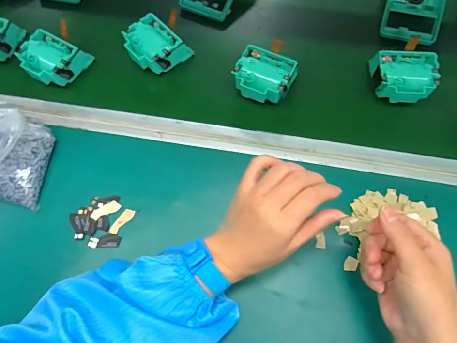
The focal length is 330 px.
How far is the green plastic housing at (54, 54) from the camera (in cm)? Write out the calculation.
Edge pixels: (22, 44), (79, 75)
Real span ~ 9.5 cm
Span in pixels = sqrt((79 - 22)**2 + (75 - 44)**2) = 65 px
Distance from the camera = focal length * real span / span in pixels = 330 * 9.5 / 65 = 48.2 cm
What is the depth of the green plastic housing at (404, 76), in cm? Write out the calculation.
Edge pixels: (369, 75), (440, 75)
Real span ~ 9.6 cm
Span in pixels = 440 - 369 = 71 px
Distance from the camera = focal length * real span / span in pixels = 330 * 9.6 / 71 = 44.6 cm
